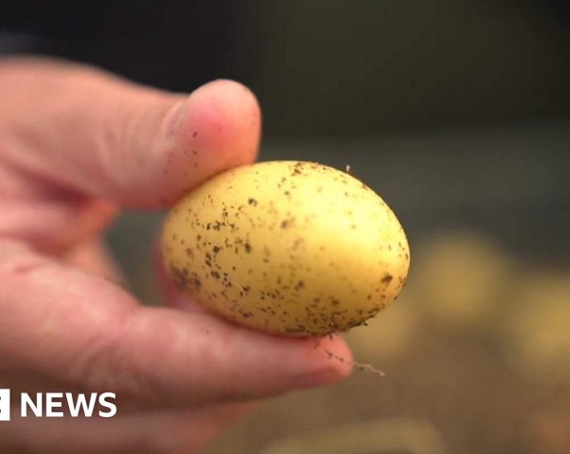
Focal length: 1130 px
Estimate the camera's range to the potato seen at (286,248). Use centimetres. I'd estimate 22.0 cm.
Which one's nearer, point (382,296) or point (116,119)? Point (382,296) is closer to the camera.
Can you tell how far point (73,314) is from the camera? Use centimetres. Point (73,314) sits about 25.6 cm away.
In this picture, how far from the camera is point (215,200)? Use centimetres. About 23.8 cm from the camera.
